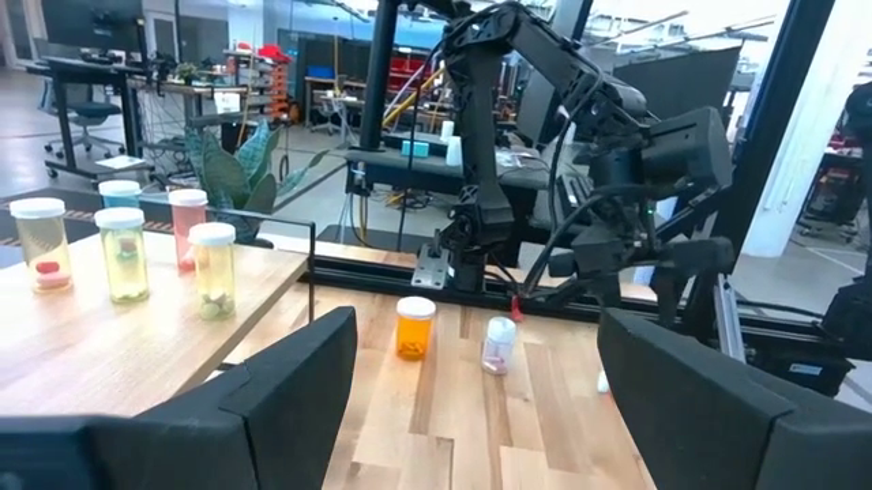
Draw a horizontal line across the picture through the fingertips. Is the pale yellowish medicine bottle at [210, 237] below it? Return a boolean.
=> false
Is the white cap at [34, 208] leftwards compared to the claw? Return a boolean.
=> true
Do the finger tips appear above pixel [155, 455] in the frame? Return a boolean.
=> true
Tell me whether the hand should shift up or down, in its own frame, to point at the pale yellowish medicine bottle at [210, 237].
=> down
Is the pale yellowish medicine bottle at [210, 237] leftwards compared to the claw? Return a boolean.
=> true
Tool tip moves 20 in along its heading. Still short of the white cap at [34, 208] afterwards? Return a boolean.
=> false
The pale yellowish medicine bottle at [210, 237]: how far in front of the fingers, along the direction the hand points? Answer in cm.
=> 16.7 cm
